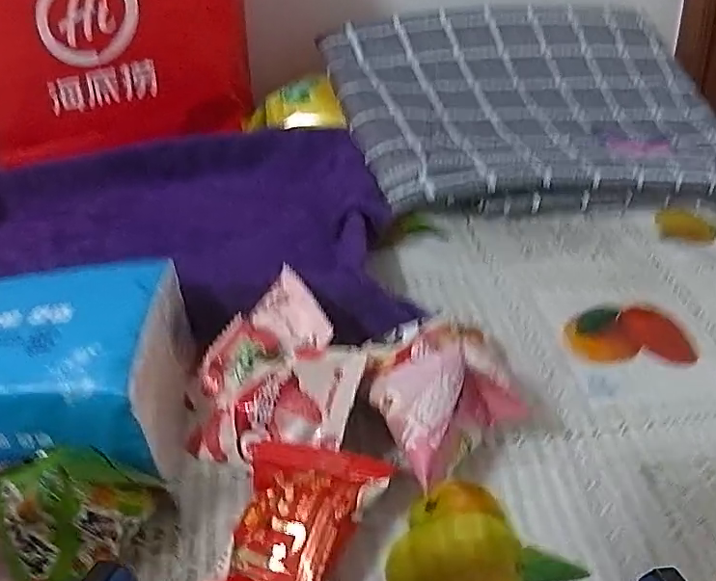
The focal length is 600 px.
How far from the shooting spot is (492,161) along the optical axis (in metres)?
0.41

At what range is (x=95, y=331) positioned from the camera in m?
0.23

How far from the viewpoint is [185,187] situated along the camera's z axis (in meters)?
0.45

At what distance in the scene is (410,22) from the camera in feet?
1.65

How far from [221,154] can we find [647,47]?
0.42 m

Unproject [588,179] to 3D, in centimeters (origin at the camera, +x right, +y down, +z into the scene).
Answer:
(16.3, -8.5, 40.3)

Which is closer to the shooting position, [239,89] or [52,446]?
[52,446]

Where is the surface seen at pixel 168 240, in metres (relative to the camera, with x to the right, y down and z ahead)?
(-0.129, -0.037, 0.394)

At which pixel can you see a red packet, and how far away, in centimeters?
(299, 535), 19.0 centimeters

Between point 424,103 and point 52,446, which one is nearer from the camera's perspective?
point 52,446

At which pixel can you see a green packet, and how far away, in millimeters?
(64, 527), 186 millimeters

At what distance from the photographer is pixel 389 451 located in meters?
0.24

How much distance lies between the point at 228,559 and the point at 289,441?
5.3 cm

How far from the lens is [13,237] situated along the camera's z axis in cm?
41.8

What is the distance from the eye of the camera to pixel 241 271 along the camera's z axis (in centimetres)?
35.5

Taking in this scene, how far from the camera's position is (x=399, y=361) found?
23.0cm

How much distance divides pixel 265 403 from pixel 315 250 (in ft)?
0.51

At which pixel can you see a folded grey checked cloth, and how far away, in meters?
(526,101), 0.475 meters

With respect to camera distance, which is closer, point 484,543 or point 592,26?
point 484,543

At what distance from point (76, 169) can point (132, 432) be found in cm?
31.9
